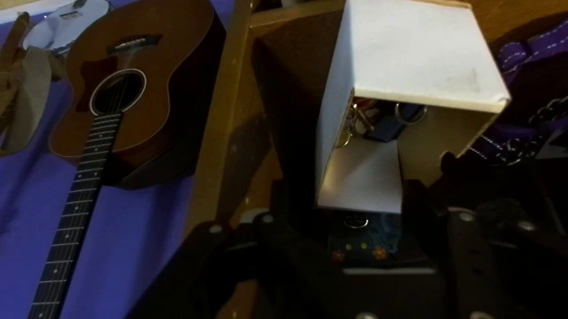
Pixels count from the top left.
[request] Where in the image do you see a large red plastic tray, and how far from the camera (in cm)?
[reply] no large red plastic tray in view
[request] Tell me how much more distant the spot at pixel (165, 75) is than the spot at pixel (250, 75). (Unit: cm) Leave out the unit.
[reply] 43.3
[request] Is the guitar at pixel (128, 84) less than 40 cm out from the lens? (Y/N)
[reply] N
